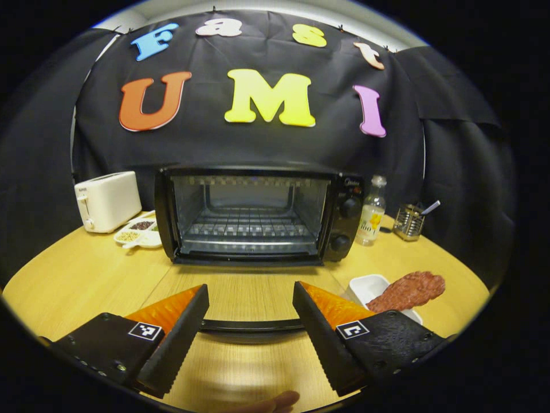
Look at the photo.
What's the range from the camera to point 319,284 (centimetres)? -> 27.4
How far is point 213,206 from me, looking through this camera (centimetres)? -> 47.5
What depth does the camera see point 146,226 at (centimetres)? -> 38.2
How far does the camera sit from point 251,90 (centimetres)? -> 52.9
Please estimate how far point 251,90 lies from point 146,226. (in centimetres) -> 60.7
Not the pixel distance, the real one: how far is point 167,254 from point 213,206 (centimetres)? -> 23.5
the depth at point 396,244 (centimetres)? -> 41.2
